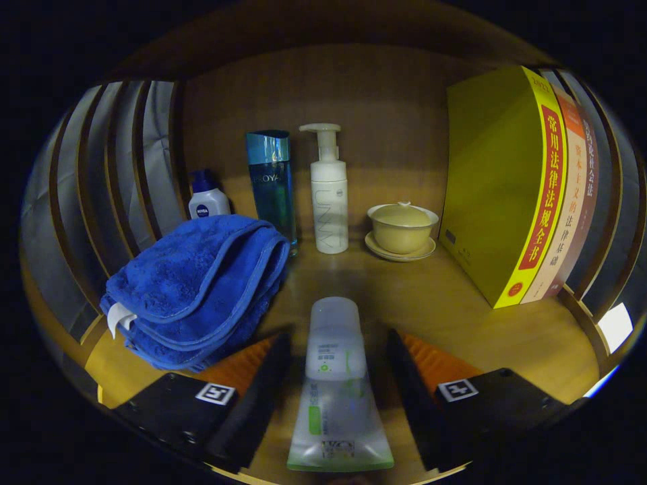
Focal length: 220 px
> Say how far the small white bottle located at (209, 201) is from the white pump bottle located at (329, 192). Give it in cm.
17.2 cm
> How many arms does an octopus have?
Eight arms
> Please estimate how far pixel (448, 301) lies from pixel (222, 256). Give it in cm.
20.4 cm
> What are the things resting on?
A wooden shelf-like surface
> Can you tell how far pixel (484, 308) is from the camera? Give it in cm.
16.3 cm
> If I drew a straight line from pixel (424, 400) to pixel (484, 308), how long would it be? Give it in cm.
15.7 cm
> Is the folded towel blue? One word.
Yes
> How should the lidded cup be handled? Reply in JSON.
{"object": "lidded cup", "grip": "gentle", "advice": "Keep it upright and level so the lid doesn't slide off."}
